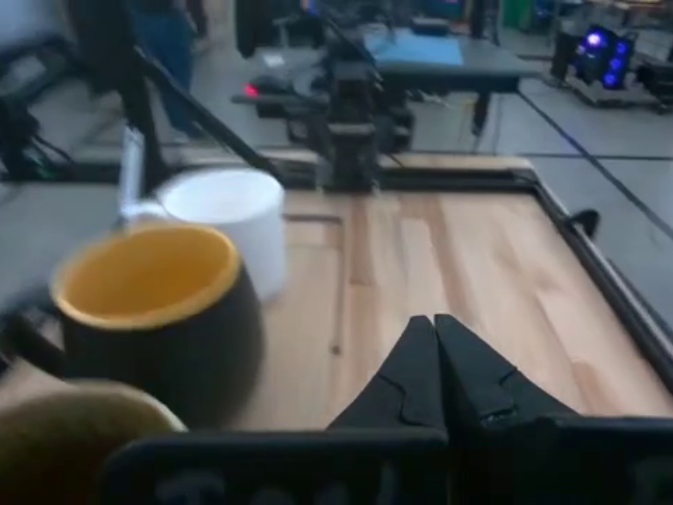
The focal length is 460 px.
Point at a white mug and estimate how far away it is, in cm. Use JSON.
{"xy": [227, 198], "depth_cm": 35.6}
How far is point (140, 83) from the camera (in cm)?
75.5
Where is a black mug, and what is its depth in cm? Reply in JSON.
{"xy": [152, 292], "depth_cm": 27.3}
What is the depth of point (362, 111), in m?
0.67
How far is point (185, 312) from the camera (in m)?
0.21
